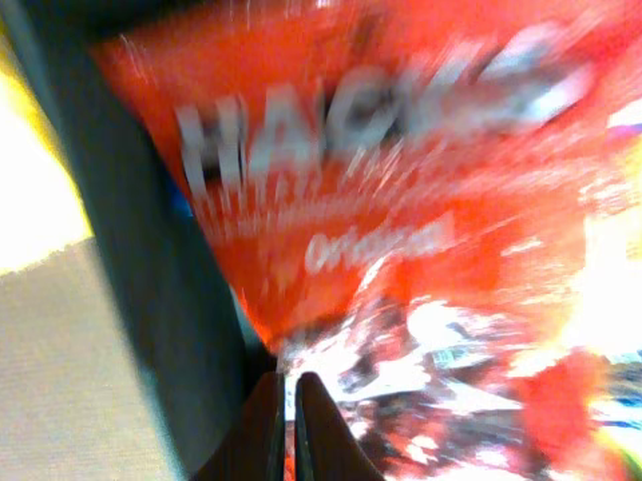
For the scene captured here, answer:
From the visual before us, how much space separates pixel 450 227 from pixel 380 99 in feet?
0.140

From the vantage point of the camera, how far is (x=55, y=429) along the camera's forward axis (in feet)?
0.636

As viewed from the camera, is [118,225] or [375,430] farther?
[375,430]

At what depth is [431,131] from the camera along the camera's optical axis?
12.2 cm

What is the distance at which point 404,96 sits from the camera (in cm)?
11.9

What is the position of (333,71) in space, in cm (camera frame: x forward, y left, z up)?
(11.5, -0.3, 4.5)

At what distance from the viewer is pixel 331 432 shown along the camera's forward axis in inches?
2.63

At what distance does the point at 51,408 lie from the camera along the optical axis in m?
0.190

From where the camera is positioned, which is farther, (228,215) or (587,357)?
(587,357)

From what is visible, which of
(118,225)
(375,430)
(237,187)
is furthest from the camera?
(375,430)

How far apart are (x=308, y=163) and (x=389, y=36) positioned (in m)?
0.039

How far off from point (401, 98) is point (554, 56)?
0.142ft

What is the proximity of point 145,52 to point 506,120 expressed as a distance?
0.100 m

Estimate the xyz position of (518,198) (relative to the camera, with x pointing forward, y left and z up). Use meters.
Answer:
(0.132, -0.058, 0.012)

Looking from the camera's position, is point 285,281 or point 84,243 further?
point 84,243

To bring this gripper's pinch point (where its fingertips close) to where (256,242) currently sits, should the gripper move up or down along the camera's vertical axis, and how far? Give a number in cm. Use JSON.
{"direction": "up", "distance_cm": 3.3}

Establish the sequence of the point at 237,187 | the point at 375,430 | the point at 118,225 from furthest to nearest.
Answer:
the point at 375,430
the point at 237,187
the point at 118,225

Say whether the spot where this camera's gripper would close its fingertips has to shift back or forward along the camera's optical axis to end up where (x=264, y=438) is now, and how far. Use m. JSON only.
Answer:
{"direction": "back", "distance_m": 0.030}

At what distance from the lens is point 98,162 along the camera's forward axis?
0.094m

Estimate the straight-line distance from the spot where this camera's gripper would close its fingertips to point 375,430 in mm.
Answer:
62

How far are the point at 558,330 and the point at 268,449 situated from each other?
0.379 feet

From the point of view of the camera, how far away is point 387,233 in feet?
0.422

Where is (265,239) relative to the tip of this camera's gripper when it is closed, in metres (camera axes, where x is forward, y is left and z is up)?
(0.031, 0.008, 0.034)

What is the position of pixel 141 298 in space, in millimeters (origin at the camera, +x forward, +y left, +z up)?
(103, 44, -14)

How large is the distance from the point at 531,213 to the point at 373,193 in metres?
0.049

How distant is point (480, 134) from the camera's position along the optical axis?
0.410ft

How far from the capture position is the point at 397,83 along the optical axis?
0.386 feet
